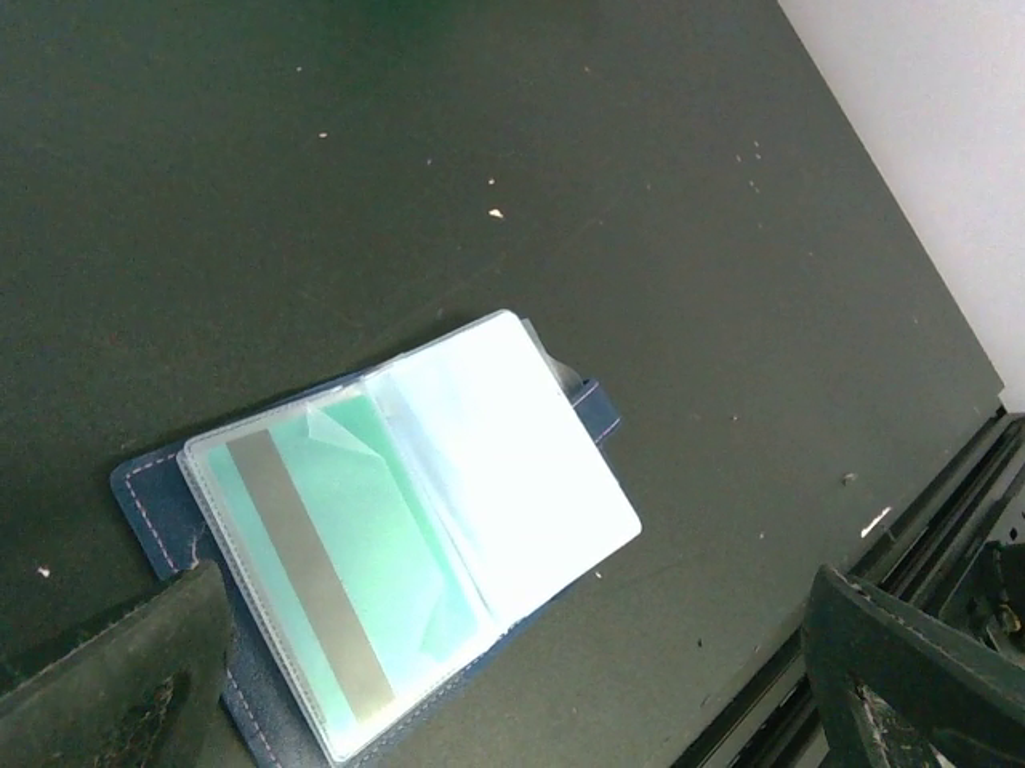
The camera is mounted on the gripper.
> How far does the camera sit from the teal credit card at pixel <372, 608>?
17.9 centimeters
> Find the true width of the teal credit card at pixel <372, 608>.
5.7 centimeters
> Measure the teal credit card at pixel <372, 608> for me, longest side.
9.2 centimeters
